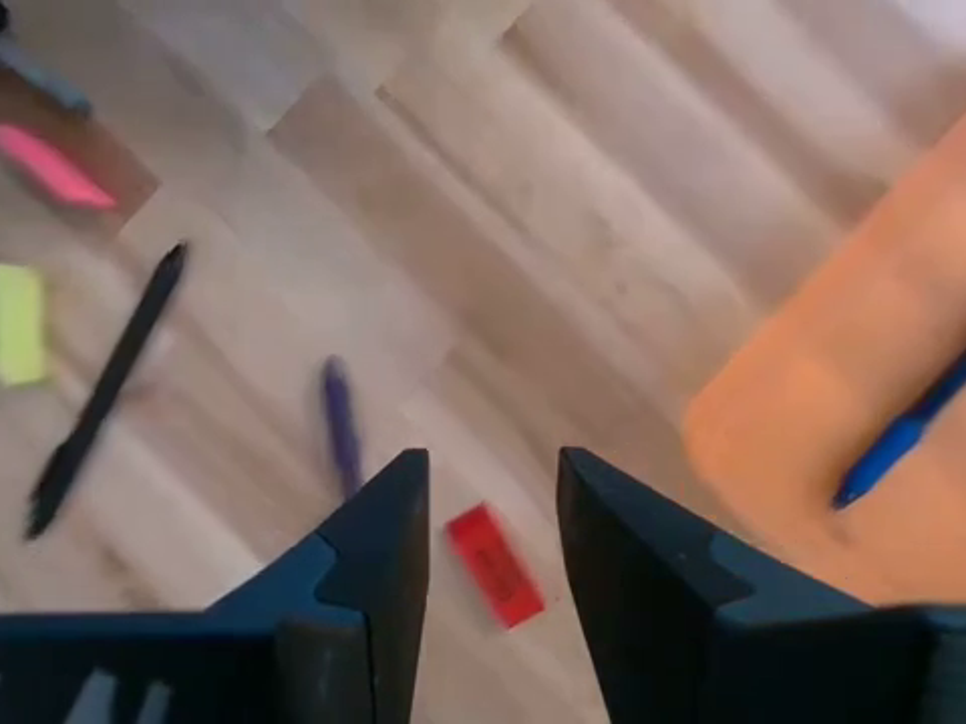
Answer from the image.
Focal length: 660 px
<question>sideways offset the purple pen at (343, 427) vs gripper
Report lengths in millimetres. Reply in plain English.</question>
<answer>51 mm to the left, roughly.</answer>
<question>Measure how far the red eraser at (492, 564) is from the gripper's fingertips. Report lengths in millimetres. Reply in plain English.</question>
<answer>Around 174 mm to the red eraser at (492, 564).</answer>
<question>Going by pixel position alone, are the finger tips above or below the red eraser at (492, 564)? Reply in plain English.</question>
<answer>The finger tips appear above the red eraser at (492, 564) in the picture.</answer>
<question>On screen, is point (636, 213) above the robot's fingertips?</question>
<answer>Yes.</answer>
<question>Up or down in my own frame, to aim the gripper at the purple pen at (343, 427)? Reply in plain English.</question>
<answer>It's down.</answer>
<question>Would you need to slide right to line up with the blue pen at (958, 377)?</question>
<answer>yes</answer>
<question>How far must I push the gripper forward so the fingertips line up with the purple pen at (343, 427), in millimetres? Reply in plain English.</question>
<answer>148 mm more.</answer>
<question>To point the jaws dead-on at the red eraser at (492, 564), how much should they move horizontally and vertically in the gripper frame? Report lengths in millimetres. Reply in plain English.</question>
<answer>Move 11 mm to the right and 117 mm down.</answer>
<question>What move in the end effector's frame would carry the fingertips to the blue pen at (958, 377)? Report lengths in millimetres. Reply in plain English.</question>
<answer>Measured from the fingertips in the end effector's frame, the blue pen at (958, 377) lies 194 mm to the right, 39 mm down and 142 mm forward.</answer>
